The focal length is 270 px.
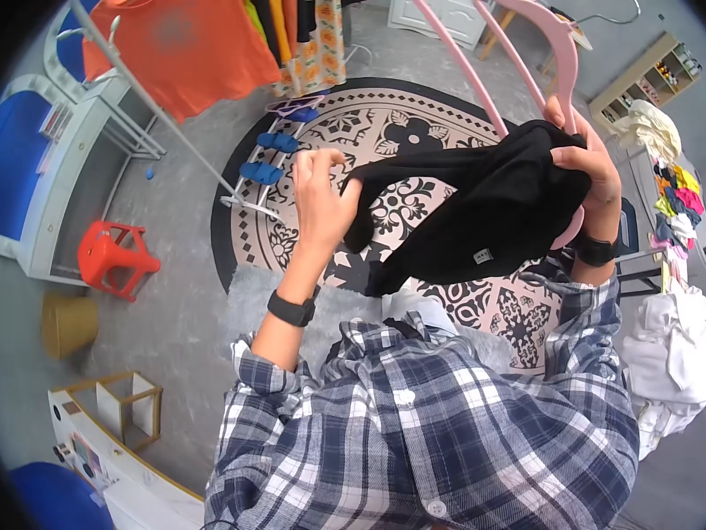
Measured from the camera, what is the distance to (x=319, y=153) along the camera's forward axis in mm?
283

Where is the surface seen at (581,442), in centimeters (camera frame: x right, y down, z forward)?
(16.1, 12.6, 10.9)

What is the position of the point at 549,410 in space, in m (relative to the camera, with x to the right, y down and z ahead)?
(0.165, 0.123, 0.161)

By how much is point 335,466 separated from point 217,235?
145.7 cm

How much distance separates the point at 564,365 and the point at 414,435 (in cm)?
19.0

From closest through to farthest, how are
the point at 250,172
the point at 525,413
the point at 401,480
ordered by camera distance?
the point at 401,480, the point at 525,413, the point at 250,172

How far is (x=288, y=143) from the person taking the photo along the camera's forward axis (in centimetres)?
124.8

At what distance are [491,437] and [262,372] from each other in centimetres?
24.4

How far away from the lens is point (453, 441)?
0.486 ft

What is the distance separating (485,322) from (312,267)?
123.8 cm

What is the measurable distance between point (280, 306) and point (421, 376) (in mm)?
180

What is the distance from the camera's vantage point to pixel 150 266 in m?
1.265

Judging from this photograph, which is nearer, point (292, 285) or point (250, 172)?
point (292, 285)

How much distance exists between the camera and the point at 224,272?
4.284ft

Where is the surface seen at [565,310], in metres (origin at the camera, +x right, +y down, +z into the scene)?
(0.265, 0.054, 0.260)

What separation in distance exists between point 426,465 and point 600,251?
0.262m

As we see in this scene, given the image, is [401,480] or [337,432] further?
[337,432]

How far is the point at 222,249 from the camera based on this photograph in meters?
1.339

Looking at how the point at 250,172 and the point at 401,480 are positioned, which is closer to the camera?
the point at 401,480

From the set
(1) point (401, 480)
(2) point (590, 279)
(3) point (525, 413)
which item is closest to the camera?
(1) point (401, 480)

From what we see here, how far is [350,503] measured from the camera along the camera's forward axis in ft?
0.411

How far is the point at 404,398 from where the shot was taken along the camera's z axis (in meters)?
0.195

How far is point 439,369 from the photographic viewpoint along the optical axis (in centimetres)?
21.7
